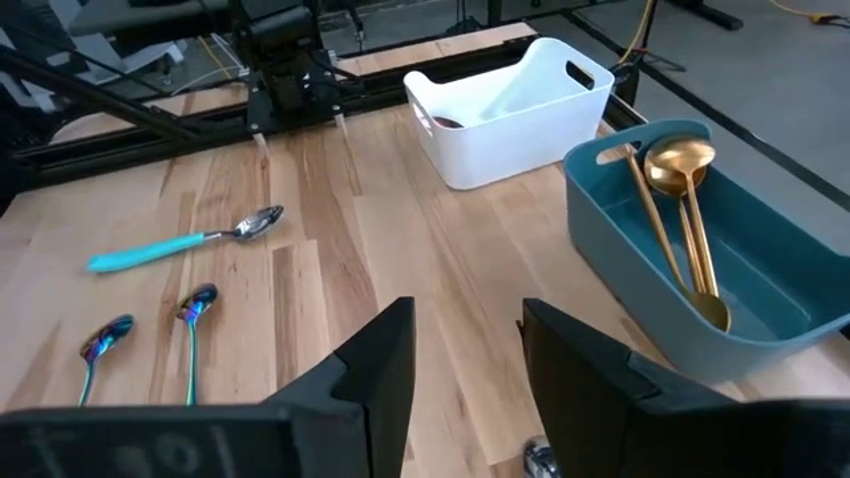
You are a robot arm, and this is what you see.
**Question:** How should the TCP move, along its own three axes, to reach the white bin at pixel (526, 112) (centimetres)? No need to be exact. Use a full sentence.
**Answer:** In the end effector's own frame, reaching the white bin at pixel (526, 112) takes a move of 8 cm to the right, 2 cm up and 33 cm forward.

**Question:** What is the remaining forward travel for the fingers to reach the silver spoon at pixel (116, 260) (centimetres)? No need to be exact. Use a full sentence.
**Answer:** Measured along the approach axis, the fingertips are short of the silver spoon at pixel (116, 260) by 29 cm.

**Question:** With 10 cm more along my pointing direction, would I still be short of the deep teal plastic bin at pixel (784, 276)? (Y/N)
**Answer:** Y

**Question:** Operator question: is the deep teal plastic bin at pixel (784, 276) to the gripper's left in this view? (Y/N)
**Answer:** N

**Question:** gripper has to go left to reach the silver spoon at pixel (116, 260)? (Y/N)
**Answer:** Y

